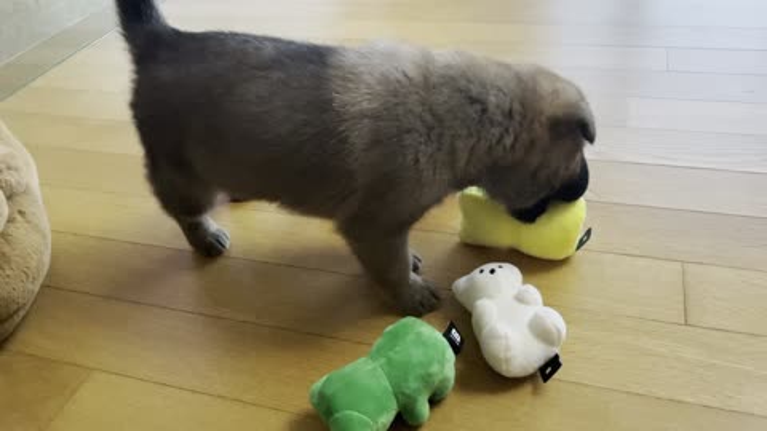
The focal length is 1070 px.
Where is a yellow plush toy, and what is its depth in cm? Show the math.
Position in the image: (520, 233)
Edge pixels: (462, 219), (588, 235)
Apparent span = sqrt((588 - 462)**2 + (235 - 219)**2) = 127 px
Actual span ~ 12.0 cm
Distance from the camera = focal length * actual span / apparent span = 1070 * 12.0 / 127 = 101.1 cm
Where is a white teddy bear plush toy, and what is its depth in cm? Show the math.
Position in the image: (510, 320)
Edge pixels: (475, 270), (552, 374)
Apparent span = sqrt((552 - 475)**2 + (374 - 270)**2) = 129 px
Actual span ~ 11.0 cm
Distance from the camera = focal length * actual span / apparent span = 1070 * 11.0 / 129 = 91.2 cm
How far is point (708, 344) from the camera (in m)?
0.933
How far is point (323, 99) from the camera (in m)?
0.903
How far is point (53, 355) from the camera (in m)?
0.982
